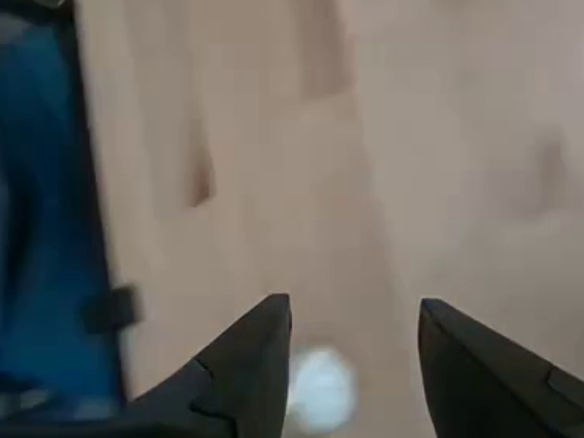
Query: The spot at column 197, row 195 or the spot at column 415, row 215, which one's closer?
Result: spot at column 415, row 215
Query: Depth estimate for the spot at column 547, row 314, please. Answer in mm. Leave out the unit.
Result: 188
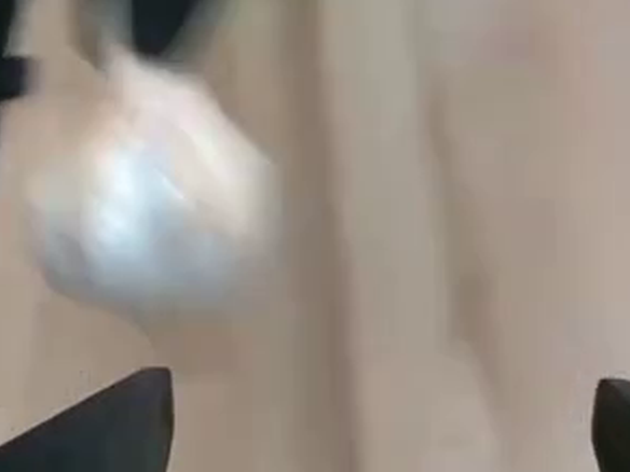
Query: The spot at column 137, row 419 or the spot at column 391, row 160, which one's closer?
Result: spot at column 137, row 419
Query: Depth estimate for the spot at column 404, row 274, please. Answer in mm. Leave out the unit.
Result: 256
